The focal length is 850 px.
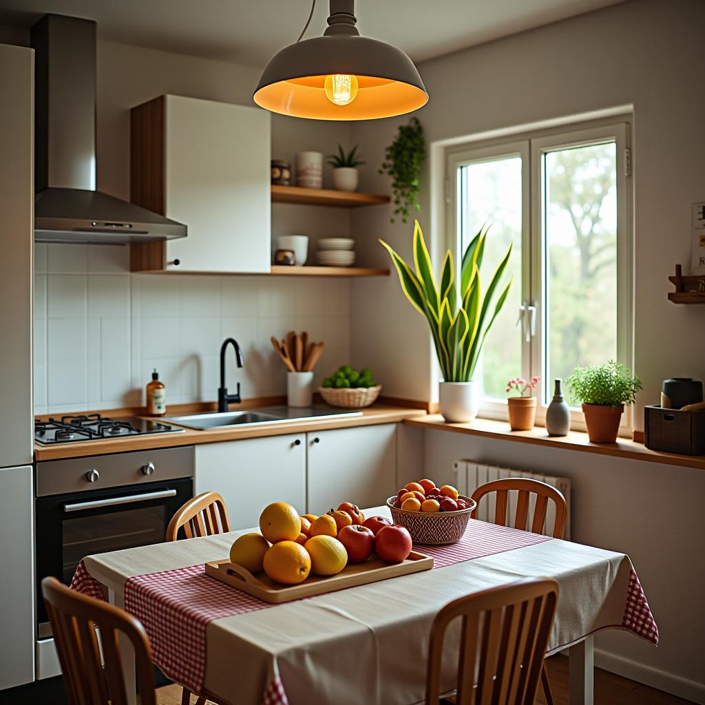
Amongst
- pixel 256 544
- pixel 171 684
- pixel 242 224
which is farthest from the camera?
pixel 242 224

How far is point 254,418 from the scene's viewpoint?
4.10 metres

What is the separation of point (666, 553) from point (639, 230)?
1.24 metres

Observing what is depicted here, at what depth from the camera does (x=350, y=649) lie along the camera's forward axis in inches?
65.6

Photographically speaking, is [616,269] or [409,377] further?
[409,377]

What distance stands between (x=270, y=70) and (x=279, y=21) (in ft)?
5.78

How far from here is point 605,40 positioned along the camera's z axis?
3412mm

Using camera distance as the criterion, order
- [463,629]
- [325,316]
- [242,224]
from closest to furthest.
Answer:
[463,629] < [242,224] < [325,316]

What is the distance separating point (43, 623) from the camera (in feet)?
10.4

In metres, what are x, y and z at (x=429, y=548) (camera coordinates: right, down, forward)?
(0.21, 0.53, 2.29)

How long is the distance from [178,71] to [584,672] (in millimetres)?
3184

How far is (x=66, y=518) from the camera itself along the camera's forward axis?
3156 millimetres

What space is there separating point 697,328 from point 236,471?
1.92 m

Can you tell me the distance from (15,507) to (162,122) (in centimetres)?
171

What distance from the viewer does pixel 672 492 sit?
3.14m

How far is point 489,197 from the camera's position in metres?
4.07

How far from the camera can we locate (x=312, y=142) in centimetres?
452

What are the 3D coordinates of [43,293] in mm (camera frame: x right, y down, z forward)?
(-1344, -256, 3672)

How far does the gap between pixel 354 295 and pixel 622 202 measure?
1.69 m

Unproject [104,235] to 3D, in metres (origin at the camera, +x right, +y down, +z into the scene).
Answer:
(-1.03, -0.49, 3.52)

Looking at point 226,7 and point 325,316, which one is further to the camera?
point 325,316

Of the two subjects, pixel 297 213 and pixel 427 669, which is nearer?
pixel 427 669

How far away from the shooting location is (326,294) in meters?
4.64
